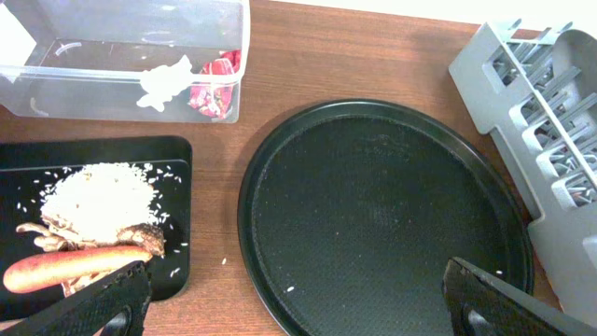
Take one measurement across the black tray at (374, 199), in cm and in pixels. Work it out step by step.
True size ~ 36.8 cm
Edge pixels: (238, 217), (520, 217)
Size in the image = 520 - 238 = 282 px
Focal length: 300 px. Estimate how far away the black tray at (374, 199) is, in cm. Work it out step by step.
Distance from the camera = focal length * true size / size in the image = 300 * 36.8 / 282 = 39.1 cm
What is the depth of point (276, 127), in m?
0.419
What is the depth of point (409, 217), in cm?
39.2
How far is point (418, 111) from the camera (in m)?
0.463
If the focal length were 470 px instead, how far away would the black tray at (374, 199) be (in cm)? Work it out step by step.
Distance from the camera = focal length * true size / size in the image = 470 * 36.8 / 282 = 61.3 cm
